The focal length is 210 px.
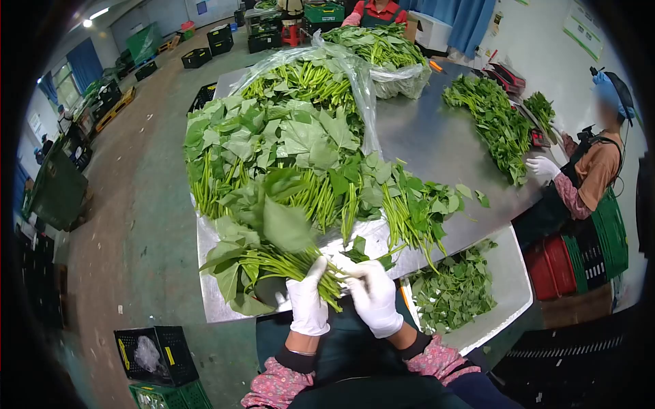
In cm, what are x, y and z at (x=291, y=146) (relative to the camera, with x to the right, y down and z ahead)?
(-8.1, -11.2, 38.6)

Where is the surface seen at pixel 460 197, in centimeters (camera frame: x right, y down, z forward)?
(41.4, -2.4, 59.4)

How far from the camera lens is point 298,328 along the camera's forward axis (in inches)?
11.17

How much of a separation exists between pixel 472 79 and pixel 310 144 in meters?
1.110

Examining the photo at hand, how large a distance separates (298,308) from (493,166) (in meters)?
0.902

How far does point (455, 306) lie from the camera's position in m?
0.824

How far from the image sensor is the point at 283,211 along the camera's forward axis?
8.87 inches

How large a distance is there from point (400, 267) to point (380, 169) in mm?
267

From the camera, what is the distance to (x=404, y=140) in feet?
2.530

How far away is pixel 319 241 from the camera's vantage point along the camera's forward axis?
1.662 ft

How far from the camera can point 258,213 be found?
24.0 centimetres

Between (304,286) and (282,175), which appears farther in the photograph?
(304,286)

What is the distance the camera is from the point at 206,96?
5.695ft

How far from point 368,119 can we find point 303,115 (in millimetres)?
228

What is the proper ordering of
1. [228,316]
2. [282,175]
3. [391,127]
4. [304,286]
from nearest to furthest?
[282,175]
[304,286]
[228,316]
[391,127]

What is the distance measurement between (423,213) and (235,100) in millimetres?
535

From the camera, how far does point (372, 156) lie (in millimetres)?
561

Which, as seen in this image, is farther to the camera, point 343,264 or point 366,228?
point 366,228

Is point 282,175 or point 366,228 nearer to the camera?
point 282,175

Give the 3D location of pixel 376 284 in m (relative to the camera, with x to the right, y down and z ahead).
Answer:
(0.061, 0.116, 0.285)

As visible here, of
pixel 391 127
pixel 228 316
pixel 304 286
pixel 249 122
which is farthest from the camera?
pixel 391 127

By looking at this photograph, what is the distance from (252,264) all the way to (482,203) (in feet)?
2.311

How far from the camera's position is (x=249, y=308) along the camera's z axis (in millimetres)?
291
